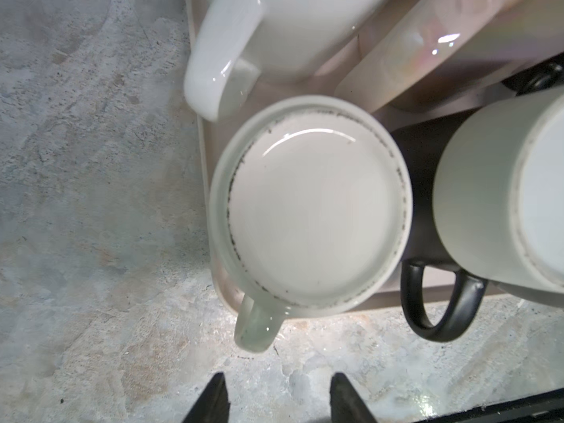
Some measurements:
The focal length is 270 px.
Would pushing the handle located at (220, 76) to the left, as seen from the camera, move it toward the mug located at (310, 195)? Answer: no
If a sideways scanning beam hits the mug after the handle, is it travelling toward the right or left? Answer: right
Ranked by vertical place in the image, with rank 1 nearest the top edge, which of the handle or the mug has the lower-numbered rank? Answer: the handle
